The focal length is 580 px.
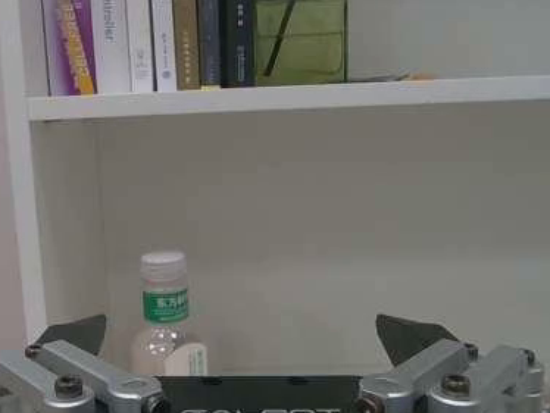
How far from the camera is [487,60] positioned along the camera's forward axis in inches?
27.85

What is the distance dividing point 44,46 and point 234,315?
401 millimetres

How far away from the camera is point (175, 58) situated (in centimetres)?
49.5

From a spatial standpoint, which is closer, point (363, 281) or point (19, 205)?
point (19, 205)

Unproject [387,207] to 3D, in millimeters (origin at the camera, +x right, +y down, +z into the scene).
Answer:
(135, 1, 728)

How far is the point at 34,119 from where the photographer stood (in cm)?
44.3

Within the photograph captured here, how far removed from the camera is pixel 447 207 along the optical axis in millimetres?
734

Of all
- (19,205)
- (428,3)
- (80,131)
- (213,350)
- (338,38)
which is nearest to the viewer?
(19,205)

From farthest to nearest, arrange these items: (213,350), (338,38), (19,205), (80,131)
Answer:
(213,350) > (80,131) > (338,38) > (19,205)

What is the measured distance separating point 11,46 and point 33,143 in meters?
0.078

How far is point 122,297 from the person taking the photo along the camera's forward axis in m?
0.719

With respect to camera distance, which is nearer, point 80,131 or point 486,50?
point 80,131

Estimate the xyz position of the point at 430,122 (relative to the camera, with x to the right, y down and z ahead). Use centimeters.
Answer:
(18.4, -10.1, 71.5)

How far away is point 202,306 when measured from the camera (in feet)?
2.391

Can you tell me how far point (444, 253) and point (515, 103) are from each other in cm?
19.8

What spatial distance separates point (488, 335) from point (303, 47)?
0.443 m

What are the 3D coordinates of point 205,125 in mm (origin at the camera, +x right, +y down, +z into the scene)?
(-85, -97, 692)

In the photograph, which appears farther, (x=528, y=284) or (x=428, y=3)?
(x=528, y=284)

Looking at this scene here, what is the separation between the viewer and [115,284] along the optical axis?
2.349 ft

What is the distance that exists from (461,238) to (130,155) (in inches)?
16.48

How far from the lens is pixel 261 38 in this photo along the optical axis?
563 millimetres

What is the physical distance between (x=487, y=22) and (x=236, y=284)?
43.2 cm

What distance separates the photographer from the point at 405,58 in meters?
0.699
